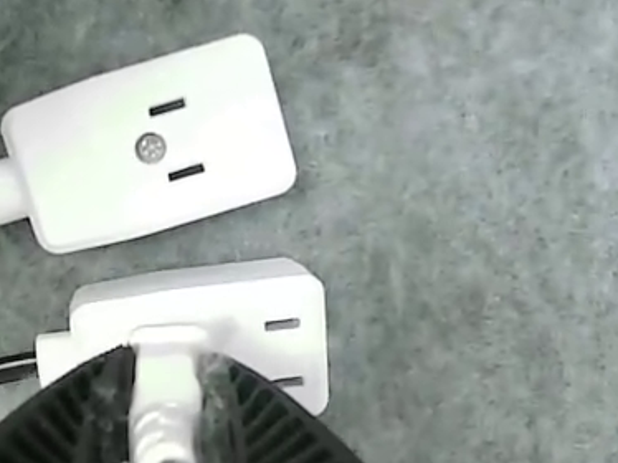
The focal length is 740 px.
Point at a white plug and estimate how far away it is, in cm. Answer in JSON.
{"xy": [174, 139], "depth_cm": 13.0}
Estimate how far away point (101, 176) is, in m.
0.128
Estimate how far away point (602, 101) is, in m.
0.170
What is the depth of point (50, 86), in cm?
13.9
